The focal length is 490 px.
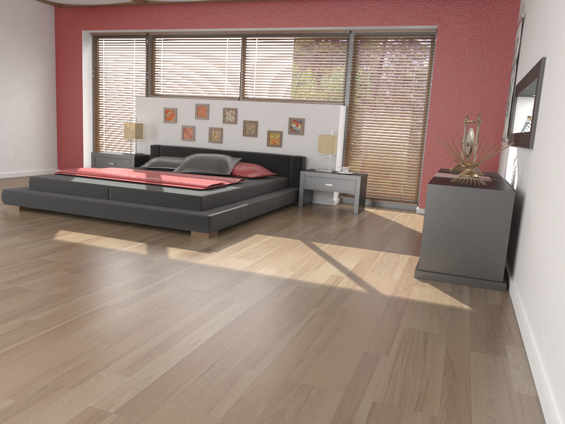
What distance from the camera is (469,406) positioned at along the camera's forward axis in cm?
167

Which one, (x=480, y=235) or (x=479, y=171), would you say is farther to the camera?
(x=479, y=171)

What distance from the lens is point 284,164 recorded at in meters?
5.92

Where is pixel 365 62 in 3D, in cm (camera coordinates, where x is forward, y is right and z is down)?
(589, 100, -180)

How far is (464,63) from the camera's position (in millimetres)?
5340

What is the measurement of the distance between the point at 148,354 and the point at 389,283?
1603 millimetres

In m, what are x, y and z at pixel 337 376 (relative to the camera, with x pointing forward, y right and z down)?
(1.82, 0.20, 0.61)

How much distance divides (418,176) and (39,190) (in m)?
4.10

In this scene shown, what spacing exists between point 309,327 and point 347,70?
442 cm

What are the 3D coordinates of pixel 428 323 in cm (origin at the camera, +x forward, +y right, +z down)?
(238, 71, 54)

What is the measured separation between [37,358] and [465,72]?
16.5 ft

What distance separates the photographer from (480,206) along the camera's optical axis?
2958 millimetres

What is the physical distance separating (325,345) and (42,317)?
1.27 meters

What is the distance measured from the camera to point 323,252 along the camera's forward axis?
3643 millimetres

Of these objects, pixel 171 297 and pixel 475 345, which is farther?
pixel 171 297

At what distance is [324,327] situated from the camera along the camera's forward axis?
7.44 feet

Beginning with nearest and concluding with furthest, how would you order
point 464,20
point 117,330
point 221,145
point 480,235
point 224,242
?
point 117,330 < point 480,235 < point 224,242 < point 464,20 < point 221,145

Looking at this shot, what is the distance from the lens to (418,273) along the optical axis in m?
3.12

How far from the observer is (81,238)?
365 centimetres

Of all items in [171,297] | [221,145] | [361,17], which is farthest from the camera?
[221,145]

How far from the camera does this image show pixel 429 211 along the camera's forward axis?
10.1 ft

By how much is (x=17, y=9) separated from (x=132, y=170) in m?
3.20
